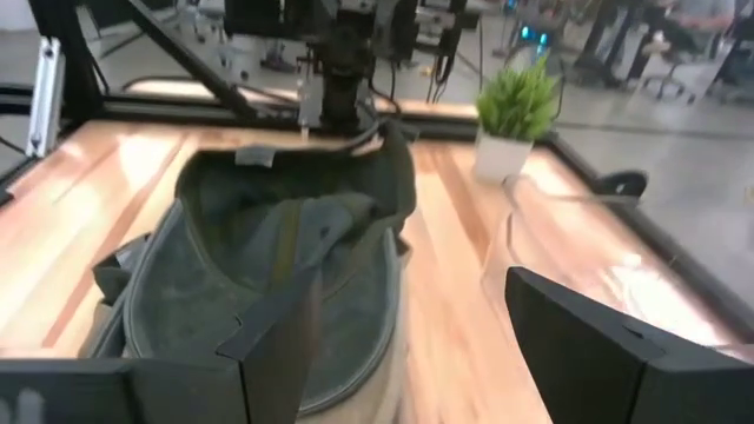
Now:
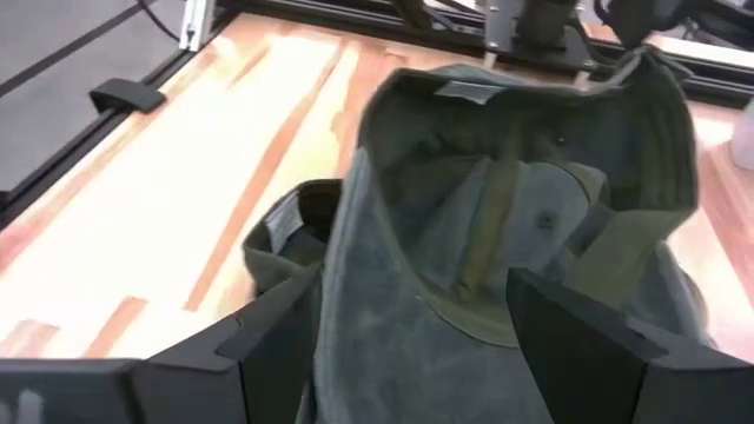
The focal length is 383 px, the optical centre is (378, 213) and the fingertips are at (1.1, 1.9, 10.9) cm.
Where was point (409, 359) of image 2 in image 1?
[208, 318]
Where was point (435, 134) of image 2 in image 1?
[252, 189]
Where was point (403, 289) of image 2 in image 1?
[208, 279]
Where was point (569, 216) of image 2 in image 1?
[337, 227]
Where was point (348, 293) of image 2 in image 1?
[153, 276]
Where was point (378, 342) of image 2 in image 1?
[180, 307]
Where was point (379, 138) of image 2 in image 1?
[202, 195]
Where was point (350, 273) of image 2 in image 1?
[157, 266]
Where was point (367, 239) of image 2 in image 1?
[176, 249]
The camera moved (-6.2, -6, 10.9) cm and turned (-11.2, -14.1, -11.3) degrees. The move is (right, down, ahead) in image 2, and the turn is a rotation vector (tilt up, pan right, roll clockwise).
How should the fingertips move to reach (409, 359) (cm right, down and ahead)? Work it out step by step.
Match in image 1: (208, 318)
Lens distortion: small
With the camera's turn undone = (208, 318) rotated by (11.2, 14.1, 11.3) degrees = (306, 213)
Shift in y = 213 - 359 = -146 px
Pixels from centre = 213 - 213 = 0 px
Depth = (focal length * move down - pixels from centre * move ahead) / shift = (383 * (-6) - 0 * 10.9) / (-146) = (-2298 - 0) / (-146) = -2298 / (-146) = 15.7 cm
Right of the camera = (x - centre x) * depth / focal length = (409 - 378) * 15.7 / 383 = 1.3 cm
Down from the camera = (y - centre y) * depth / focal length = (359 - 213) * 15.7 / 383 = 6.0 cm
Offset = (right, down, depth) - fingertips = (1.3, 6.0, 15.7) - (1.1, 1.9, 10.9) = (0.2, 4.1, 4.8) cm
Would the fingertips close on that exact spot? no
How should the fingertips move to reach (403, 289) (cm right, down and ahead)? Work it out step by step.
Match in image 1: (208, 279)
Lens distortion: small
With the camera's turn undone = (208, 279) rotated by (11.2, 14.1, 11.3) degrees = (310, 179)
Shift in y = 179 - 289 = -110 px
Pixels from centre = 179 - 213 = -34 px
Depth = (focal length * move down - pixels from centre * move ahead) / shift = (383 * (-6) - (-34) * 10.9) / (-110) = (-2298 - (-370.6)) / (-110) = -1927.4 / (-110) = 17.5 cm
Right of the camera = (x - centre x) * depth / focal length = (403 - 378) * 17.5 / 383 = 1.1 cm
Down from the camera = (y - centre y) * depth / focal length = (289 - 213) * 17.5 / 383 = 3.5 cm
Offset = (right, down, depth) - fingertips = (1.1, 3.5, 17.5) - (1.1, 1.9, 10.9) = (0.0, 1.6, 6.6) cm
Would the fingertips close on that exact spot? no
